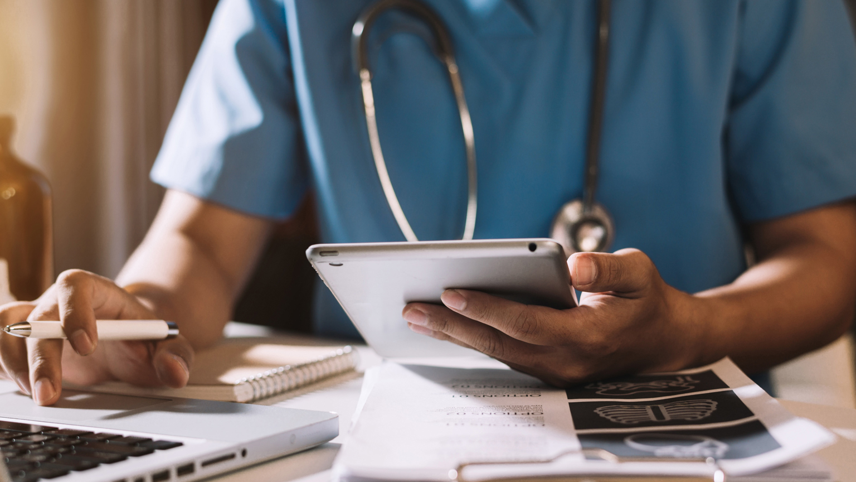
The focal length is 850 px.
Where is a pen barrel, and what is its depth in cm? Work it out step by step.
Pixel: (108, 330)
Edges: (30, 328), (169, 330)
Size in the image = sqrt((169 - 30)^2 + (330 - 328)^2) = 139 px
True size ≈ 7.6 cm
Distance = focal length * true size / size in the image = 850 * 7.6 / 139 = 46.5 cm
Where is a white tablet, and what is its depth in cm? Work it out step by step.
Pixel: (432, 274)
Edges: (332, 290), (568, 272)
Size in the image = sqrt((568 - 332)^2 + (290 - 272)^2) = 237 px
True size ≈ 11.1 cm
Distance = focal length * true size / size in the image = 850 * 11.1 / 237 = 39.8 cm
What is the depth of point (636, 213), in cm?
67.3
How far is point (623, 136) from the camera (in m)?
0.67
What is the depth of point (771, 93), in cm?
66.5
